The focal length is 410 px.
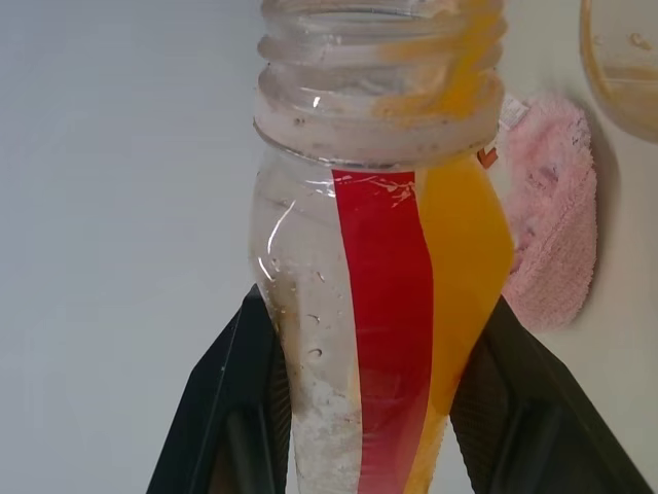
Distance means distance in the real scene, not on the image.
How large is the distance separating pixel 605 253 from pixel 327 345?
314 millimetres

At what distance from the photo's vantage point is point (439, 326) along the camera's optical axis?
2.50 inches

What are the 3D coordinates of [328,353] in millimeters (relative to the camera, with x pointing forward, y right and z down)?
(69, -1, 18)

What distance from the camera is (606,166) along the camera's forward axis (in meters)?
0.307

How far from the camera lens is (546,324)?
324mm

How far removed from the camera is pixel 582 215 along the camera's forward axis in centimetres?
28.6

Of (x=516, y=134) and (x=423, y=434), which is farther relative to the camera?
(x=516, y=134)

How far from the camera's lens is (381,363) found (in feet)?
0.219

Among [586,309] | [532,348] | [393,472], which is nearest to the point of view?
[532,348]

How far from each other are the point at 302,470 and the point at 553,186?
0.302 metres

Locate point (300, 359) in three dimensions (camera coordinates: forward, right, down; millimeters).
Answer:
(72, -5, 20)

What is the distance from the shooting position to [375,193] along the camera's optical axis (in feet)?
0.200

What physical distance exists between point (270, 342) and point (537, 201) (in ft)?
1.037

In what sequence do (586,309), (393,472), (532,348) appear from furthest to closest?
(586,309)
(393,472)
(532,348)

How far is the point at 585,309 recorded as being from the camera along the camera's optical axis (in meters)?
0.324

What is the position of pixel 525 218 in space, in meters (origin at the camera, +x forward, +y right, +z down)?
(0.335, 0.160, -0.023)

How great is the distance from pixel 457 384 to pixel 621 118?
31.2 cm

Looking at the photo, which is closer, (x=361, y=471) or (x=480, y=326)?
(x=480, y=326)

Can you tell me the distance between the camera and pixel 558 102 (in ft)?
1.074

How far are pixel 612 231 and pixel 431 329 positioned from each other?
11.95 inches

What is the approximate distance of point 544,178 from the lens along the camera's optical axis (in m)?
0.323

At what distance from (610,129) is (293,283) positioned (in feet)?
1.096

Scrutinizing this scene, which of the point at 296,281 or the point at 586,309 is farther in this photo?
the point at 586,309
